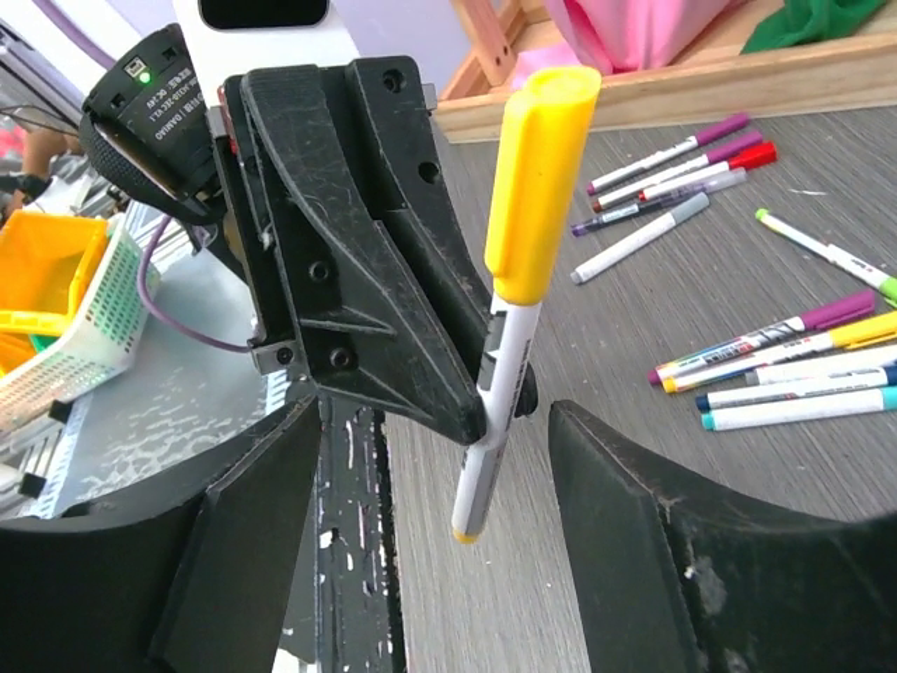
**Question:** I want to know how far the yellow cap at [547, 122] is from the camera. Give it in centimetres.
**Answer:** 8.4

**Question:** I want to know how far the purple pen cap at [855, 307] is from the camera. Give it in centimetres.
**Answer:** 33.3

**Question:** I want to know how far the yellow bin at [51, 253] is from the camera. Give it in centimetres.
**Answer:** 81.0

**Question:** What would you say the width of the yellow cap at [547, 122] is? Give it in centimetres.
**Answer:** 1.3

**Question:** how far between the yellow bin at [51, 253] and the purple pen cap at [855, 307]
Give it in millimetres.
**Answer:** 967

